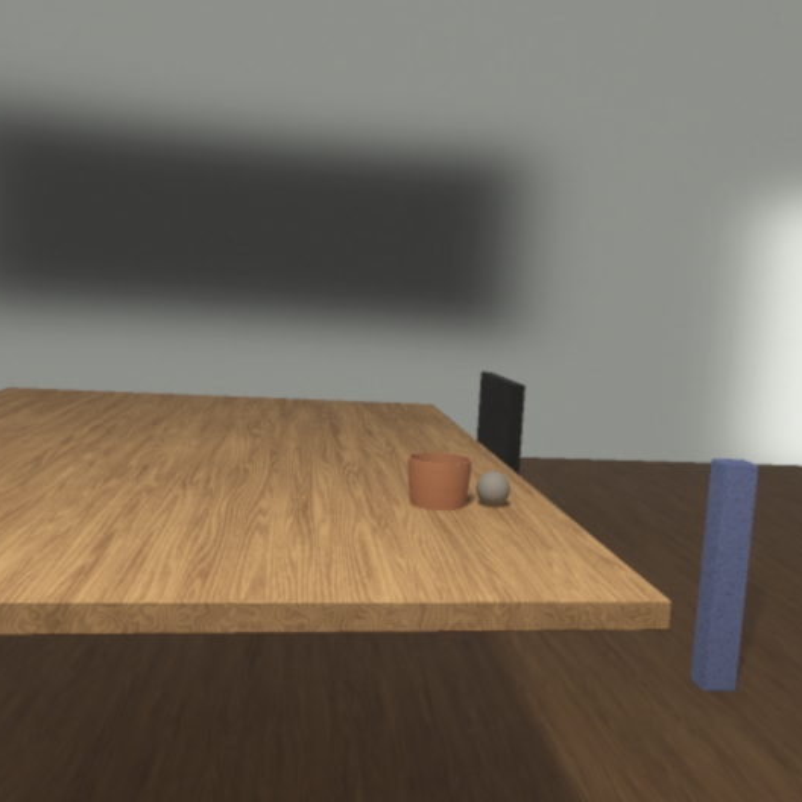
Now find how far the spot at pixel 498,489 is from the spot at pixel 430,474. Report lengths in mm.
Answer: 97 millimeters
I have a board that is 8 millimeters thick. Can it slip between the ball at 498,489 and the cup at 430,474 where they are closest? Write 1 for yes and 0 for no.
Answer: 1
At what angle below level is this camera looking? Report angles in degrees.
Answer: 6°
